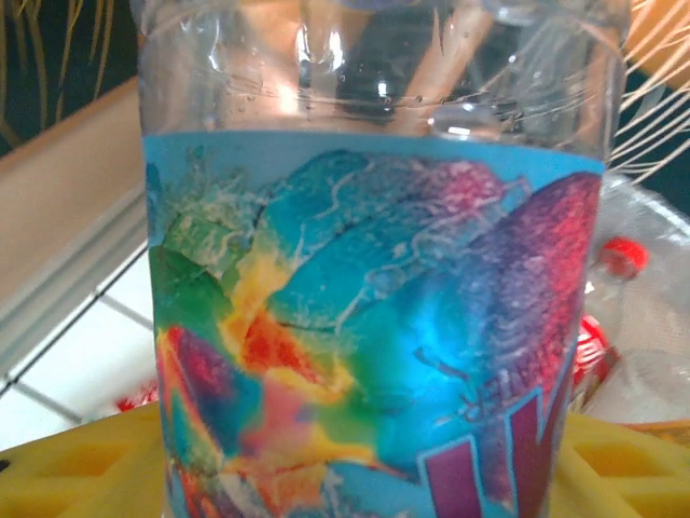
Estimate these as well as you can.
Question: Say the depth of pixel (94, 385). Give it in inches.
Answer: 14.9 in

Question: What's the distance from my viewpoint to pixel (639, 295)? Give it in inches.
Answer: 12.9 in

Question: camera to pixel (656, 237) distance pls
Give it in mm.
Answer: 313 mm

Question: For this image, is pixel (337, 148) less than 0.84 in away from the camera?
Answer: no

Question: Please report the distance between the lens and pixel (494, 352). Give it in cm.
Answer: 5.6 cm

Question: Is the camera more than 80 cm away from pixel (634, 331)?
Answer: no

